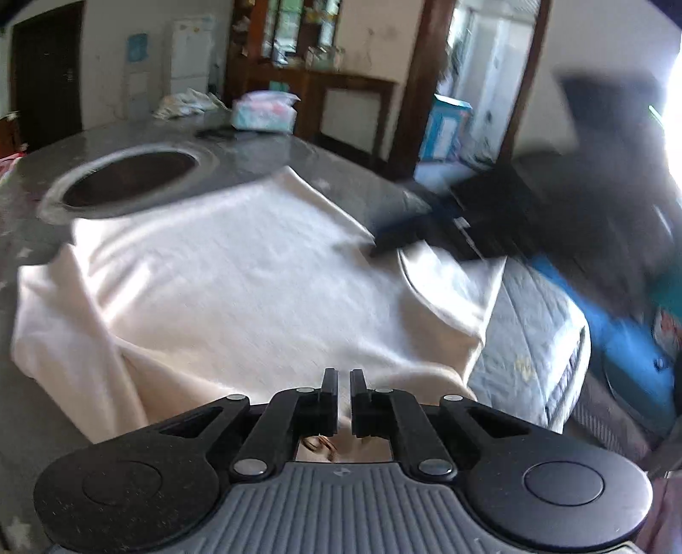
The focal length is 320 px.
Depth of the cream sweatshirt @ (256, 273) from the viewer? I need it in centimetres. Just the number.

24.4

Please tell me the depth of the tissue pack @ (264, 111) as seen from the camera. I need it in centimetres. Just the number.

53.5

what is distance of pixel (146, 88) to the camera
I need it in centimetres. Just the number.

273.0

What distance separates pixel (380, 107) from the camera? I need it in centimetres. Just the number.

197.2

What's farther from the viewpoint: pixel (395, 125) or pixel (203, 333)?

pixel (395, 125)

How far away from the viewer does pixel (311, 56) sit? I need it in centimetres. Just the number.

174.4

